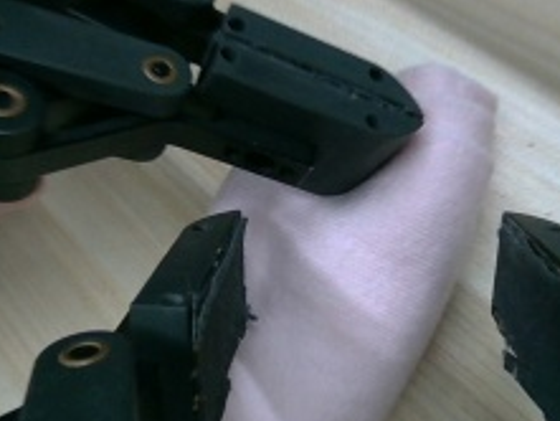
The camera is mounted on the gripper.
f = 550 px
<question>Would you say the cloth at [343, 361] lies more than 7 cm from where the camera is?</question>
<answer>Yes</answer>
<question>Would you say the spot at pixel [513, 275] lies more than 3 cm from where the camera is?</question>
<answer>Yes</answer>
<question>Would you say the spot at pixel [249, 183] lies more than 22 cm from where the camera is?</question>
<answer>No</answer>
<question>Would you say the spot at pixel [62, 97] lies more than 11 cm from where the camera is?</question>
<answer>No</answer>
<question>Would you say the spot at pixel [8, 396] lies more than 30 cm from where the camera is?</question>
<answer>No</answer>
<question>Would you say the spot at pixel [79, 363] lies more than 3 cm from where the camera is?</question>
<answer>Yes</answer>
